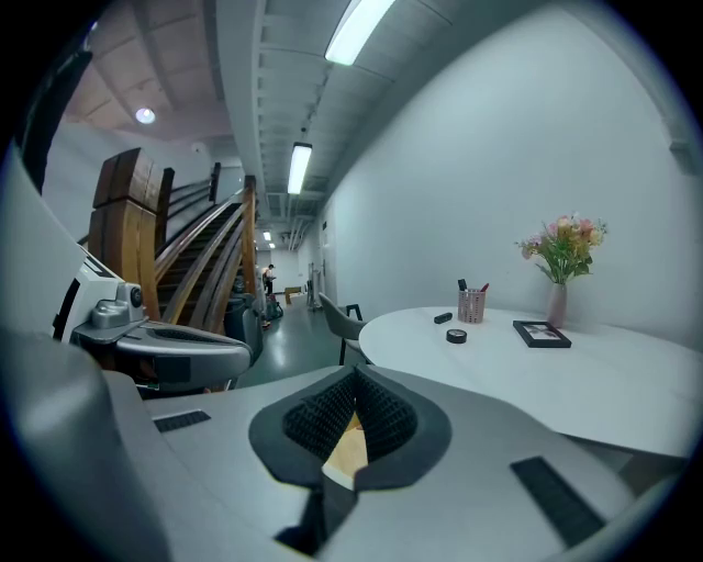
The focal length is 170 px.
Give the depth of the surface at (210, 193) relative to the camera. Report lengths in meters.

3.495 m

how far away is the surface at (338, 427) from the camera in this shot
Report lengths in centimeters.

8.2 cm

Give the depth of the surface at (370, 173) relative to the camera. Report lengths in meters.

1.502 m

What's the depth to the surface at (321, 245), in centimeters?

365.2 cm

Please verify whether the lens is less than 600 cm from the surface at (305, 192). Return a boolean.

true

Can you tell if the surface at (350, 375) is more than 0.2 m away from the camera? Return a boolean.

false

